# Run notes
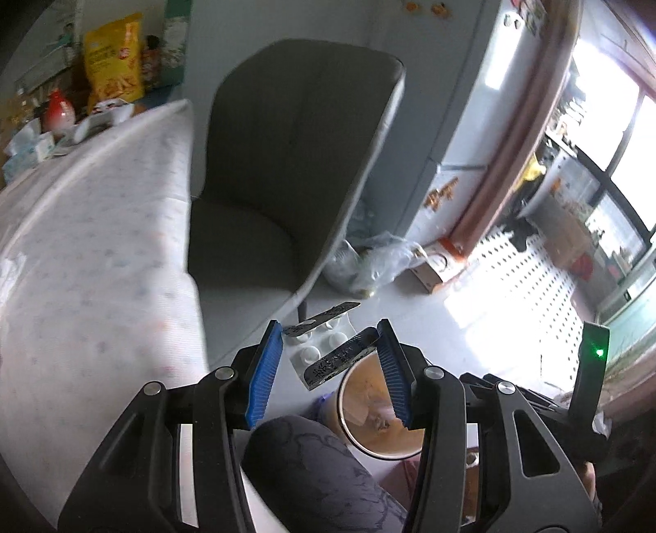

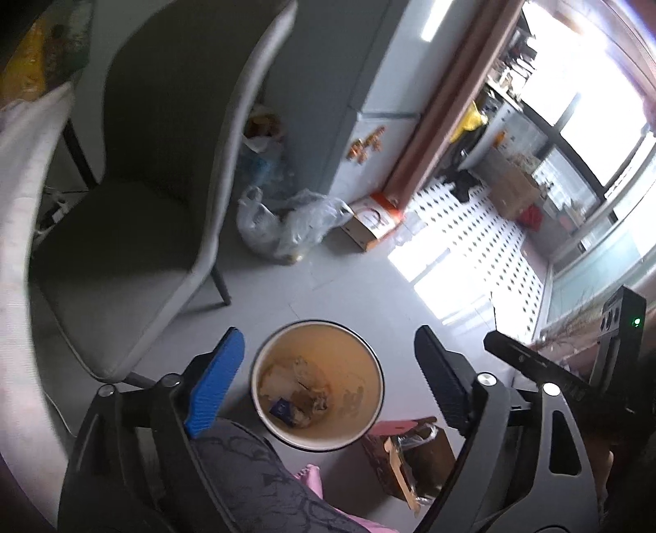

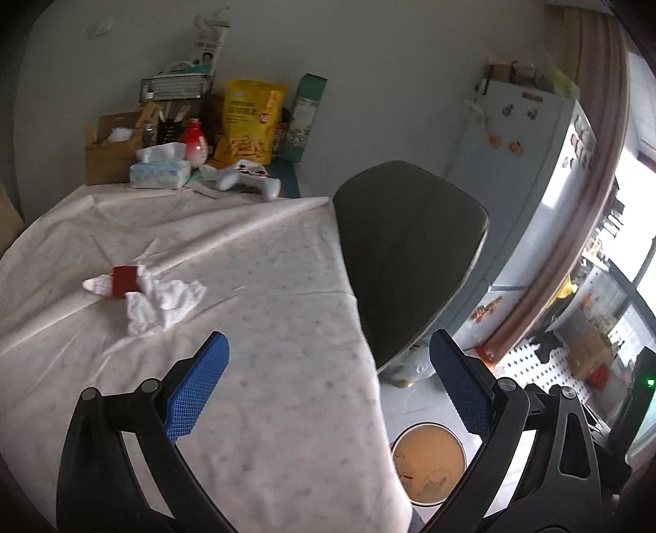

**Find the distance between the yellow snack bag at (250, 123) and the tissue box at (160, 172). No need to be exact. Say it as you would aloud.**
thirty-four centimetres

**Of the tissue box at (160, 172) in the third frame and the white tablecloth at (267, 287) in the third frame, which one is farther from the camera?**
the tissue box

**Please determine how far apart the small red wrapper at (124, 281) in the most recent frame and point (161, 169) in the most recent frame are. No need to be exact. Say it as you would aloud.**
thirty-four centimetres

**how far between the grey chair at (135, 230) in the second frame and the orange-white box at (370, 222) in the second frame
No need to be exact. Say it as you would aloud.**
ninety centimetres

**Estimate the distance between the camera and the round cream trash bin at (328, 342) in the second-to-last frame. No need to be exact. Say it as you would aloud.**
fifty centimetres

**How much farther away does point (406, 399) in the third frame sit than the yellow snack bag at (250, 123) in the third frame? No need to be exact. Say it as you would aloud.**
thirty-three centimetres

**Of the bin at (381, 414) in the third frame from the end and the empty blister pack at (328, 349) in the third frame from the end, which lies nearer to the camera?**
the empty blister pack

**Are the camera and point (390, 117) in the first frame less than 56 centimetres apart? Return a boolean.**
true

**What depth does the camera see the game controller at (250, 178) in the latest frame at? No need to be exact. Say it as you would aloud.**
fifty-four centimetres

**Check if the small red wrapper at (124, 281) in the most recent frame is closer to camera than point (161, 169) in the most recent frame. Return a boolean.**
true

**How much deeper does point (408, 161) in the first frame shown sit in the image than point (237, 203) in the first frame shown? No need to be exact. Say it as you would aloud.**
twenty centimetres

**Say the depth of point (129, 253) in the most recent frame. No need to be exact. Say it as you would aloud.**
thirty centimetres

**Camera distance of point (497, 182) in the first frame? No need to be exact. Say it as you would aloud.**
ninety-two centimetres

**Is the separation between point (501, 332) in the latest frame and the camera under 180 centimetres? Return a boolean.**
true

